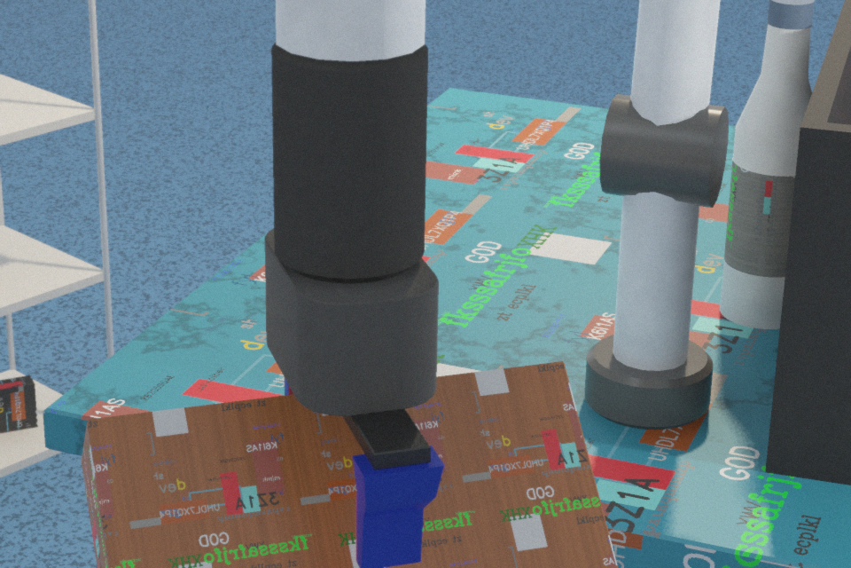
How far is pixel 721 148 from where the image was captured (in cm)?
115.0

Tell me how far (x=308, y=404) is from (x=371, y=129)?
0.093 m

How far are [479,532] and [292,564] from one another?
0.218 ft

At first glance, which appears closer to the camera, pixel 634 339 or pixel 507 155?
pixel 634 339

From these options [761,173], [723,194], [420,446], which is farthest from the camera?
[723,194]

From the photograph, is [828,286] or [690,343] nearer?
[828,286]

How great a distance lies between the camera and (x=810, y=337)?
3.613 feet

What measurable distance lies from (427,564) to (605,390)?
1.834 feet

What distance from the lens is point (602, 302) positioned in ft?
4.503

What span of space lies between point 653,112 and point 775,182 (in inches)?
7.65

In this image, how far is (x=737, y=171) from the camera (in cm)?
130.9

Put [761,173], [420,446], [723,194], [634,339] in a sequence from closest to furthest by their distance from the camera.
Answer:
[420,446] < [634,339] < [761,173] < [723,194]

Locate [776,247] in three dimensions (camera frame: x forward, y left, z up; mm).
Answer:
(1309, -244, 26)

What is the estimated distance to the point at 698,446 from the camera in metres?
1.171

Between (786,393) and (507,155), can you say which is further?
(507,155)

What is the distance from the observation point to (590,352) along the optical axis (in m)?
1.215

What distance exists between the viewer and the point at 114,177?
3.753m

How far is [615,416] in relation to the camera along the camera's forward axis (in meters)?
1.191

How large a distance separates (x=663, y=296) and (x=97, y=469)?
59.7 centimetres

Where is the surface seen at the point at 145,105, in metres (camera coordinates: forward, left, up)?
(4.177, 0.620, 0.396)

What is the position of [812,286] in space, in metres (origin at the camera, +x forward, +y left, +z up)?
(1.089, -0.224, -0.001)

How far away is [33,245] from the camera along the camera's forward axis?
275.5cm

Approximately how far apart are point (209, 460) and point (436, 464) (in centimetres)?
9.4
